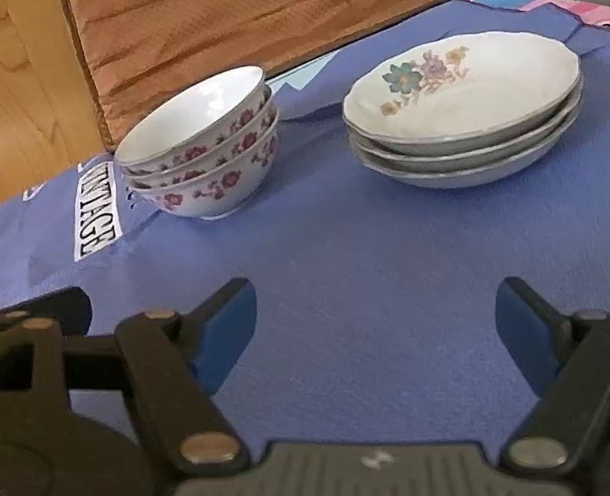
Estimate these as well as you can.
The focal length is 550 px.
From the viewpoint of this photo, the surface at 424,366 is 17.2 centimetres away.
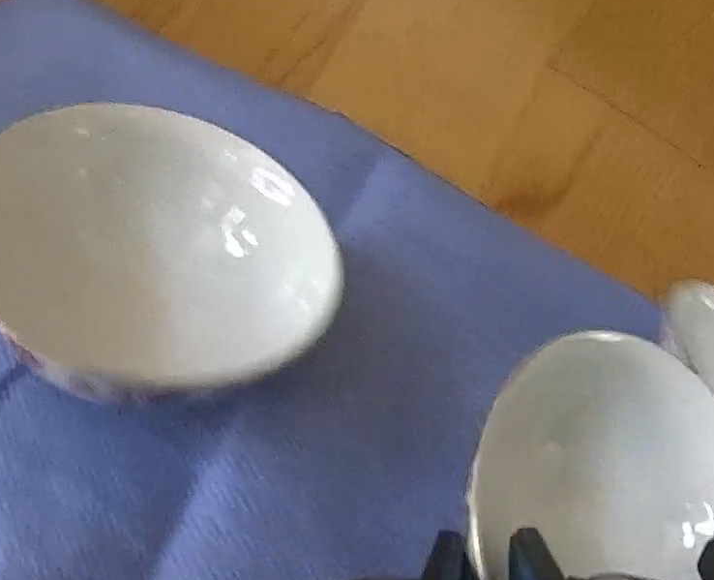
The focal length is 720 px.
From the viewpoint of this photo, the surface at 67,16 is 26.2 centimetres away.
